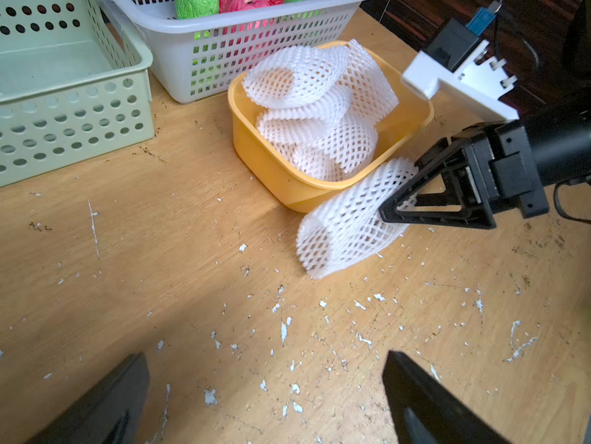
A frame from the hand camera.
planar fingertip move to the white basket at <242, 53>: left: 2.2 cm, up: 12.5 cm
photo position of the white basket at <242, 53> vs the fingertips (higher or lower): higher
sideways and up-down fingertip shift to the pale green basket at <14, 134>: left: 19.2 cm, up: 5.9 cm
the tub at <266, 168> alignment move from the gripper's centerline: right: 0.5 cm, up: 2.2 cm
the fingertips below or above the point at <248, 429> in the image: above
